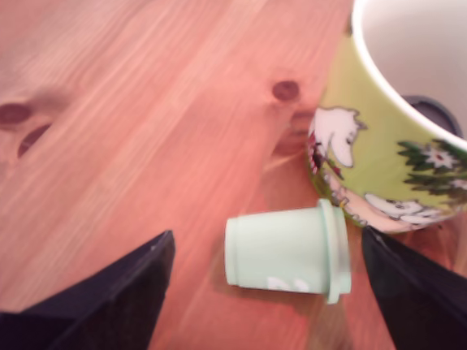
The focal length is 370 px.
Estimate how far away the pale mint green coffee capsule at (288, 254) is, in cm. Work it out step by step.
Physical span: about 4.3 cm
Edge pixels: (224, 259), (348, 250)
Apparent span = sqrt((348 - 224)^2 + (259 - 250)^2) = 124 px
Depth = focal length * physical span / apparent span = 370 * 4.3 / 124 = 12.8 cm
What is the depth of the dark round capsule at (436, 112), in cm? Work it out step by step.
Physical span: about 2.1 cm
Edge pixels: (414, 96), (461, 131)
Apparent span = sqrt((461 - 414)^2 + (131 - 96)^2) = 59 px
Depth = focal length * physical span / apparent span = 370 * 2.1 / 59 = 13.2 cm
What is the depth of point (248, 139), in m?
0.175
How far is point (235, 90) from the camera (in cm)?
18.7
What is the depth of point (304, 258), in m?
0.124
